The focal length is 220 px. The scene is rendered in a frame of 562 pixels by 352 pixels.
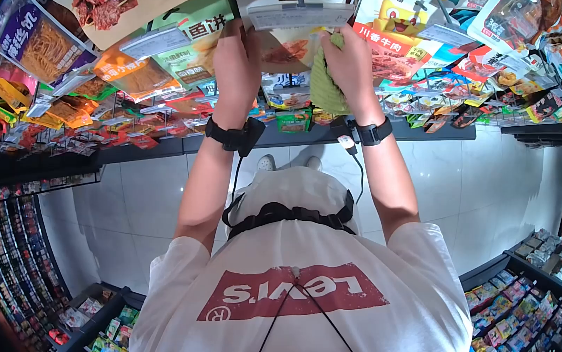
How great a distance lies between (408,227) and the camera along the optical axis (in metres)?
0.320

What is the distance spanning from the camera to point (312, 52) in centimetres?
34.7

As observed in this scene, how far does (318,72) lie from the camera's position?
1.152 feet

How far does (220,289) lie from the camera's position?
0.774 feet

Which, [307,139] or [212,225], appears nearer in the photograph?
[212,225]

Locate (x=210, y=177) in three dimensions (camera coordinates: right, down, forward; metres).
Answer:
(-0.117, 0.003, 0.348)

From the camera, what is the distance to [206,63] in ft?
1.128

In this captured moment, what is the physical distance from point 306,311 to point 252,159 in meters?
1.396

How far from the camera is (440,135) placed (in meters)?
1.227

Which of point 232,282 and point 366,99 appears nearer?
point 232,282

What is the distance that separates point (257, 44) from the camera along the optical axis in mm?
284

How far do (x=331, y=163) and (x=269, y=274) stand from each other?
1.414 m

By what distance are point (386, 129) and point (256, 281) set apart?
0.295 meters

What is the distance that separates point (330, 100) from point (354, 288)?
33.2cm

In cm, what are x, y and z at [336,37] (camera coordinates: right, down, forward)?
(8.8, -22.1, 28.5)

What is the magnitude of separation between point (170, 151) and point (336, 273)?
5.255ft

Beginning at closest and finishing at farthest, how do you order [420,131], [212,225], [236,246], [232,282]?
[232,282], [236,246], [212,225], [420,131]

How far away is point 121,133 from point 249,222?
1.129 m

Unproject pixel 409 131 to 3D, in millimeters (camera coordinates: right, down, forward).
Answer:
(923, -311, 1324)

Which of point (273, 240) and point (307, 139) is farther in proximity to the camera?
point (307, 139)

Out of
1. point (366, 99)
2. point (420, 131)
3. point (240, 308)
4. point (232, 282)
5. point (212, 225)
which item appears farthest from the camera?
point (420, 131)

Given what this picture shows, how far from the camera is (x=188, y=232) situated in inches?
14.13

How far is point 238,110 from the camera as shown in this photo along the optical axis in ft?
1.020
